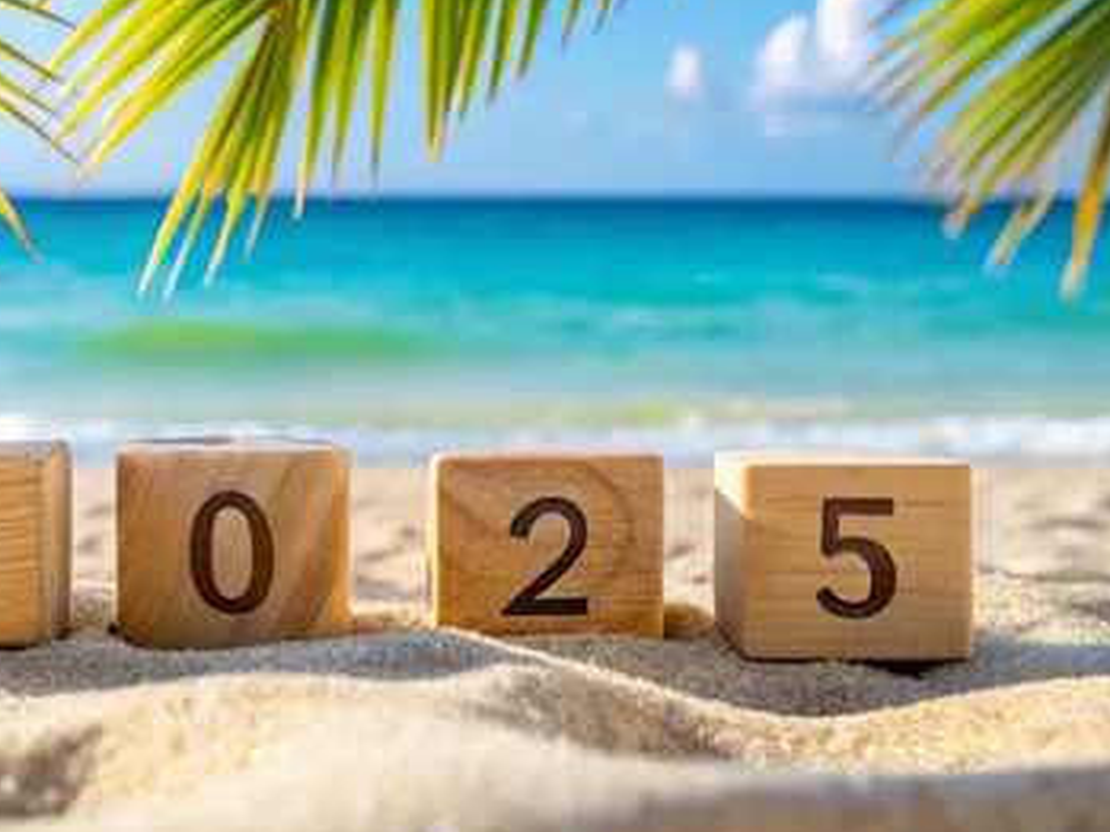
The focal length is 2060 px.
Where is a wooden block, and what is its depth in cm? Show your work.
Pixel: (843, 556)
Endpoints: (716, 537), (971, 578)
Size in pixels = sqrt((971 - 716)^2 + (578 - 537)^2) = 258 px
Actual size ≈ 5.6 cm
Depth = focal length * actual size / size in pixels = 2060 * 5.6 / 258 = 44.7 cm
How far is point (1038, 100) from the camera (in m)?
0.444
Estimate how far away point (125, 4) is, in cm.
38.4
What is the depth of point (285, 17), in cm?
39.4
